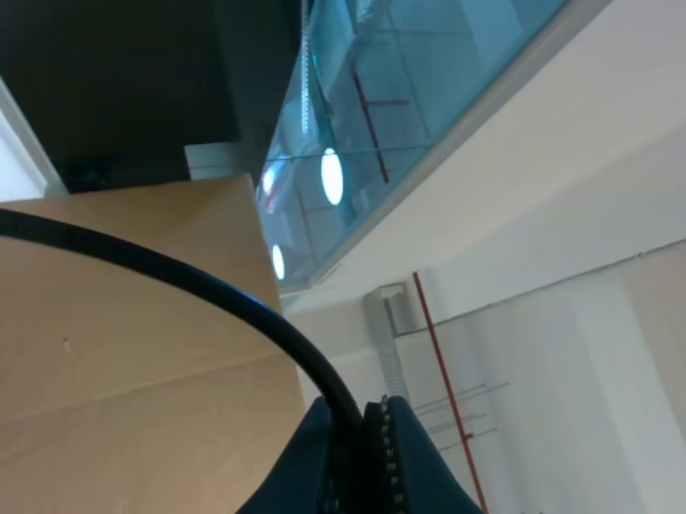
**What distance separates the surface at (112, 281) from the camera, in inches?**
around 36.9 inches

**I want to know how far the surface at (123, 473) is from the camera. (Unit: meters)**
around 0.856 meters

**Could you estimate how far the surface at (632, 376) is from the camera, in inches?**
around 87.2 inches

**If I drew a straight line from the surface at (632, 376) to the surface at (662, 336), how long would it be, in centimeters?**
around 28.6 centimeters

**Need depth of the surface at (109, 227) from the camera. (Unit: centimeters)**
around 96.4 centimeters

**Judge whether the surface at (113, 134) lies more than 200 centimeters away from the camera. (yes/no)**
no

